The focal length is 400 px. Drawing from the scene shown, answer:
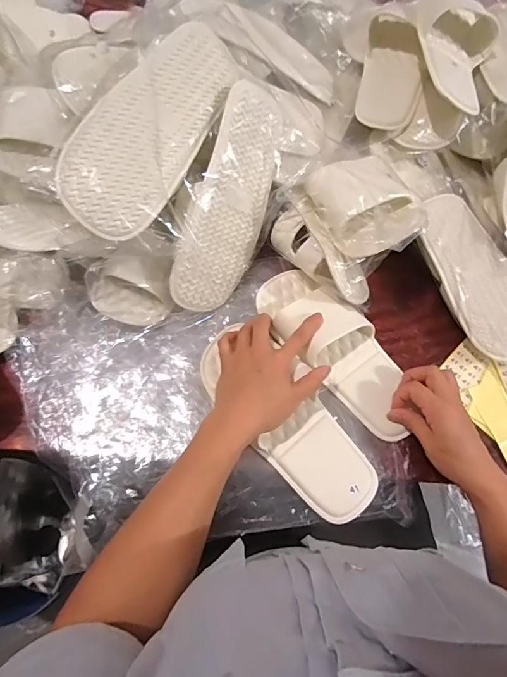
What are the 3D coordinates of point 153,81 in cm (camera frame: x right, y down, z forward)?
(-10.8, -27.7, 42.9)

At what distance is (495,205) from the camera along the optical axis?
0.555 m

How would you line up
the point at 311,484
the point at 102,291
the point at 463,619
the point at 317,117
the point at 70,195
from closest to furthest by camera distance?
the point at 463,619, the point at 70,195, the point at 311,484, the point at 102,291, the point at 317,117

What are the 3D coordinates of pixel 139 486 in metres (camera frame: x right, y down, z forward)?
(-0.124, 0.161, 0.431)

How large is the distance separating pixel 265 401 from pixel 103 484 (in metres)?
0.191

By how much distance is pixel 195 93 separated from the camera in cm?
45.0

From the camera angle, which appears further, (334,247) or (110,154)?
(334,247)

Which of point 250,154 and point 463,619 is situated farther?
point 250,154

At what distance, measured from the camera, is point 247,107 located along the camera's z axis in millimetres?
463

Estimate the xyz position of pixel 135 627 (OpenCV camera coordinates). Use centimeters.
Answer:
(-9.6, 23.5, 32.3)

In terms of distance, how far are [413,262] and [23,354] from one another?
52.9 cm

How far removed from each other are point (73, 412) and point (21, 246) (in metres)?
0.190

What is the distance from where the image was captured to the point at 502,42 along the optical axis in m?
0.538

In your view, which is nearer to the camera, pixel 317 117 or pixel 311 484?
pixel 311 484

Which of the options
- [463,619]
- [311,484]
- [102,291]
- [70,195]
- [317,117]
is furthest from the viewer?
[317,117]

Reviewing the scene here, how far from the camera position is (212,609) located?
0.260 meters

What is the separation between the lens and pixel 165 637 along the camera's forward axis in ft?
0.837

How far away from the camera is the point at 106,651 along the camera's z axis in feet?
0.867

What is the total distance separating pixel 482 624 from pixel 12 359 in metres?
0.492

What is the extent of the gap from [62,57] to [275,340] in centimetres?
42.3

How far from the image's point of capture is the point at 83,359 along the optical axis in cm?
46.9

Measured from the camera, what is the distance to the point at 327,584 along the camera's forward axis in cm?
27.0

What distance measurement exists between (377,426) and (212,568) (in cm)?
25.7
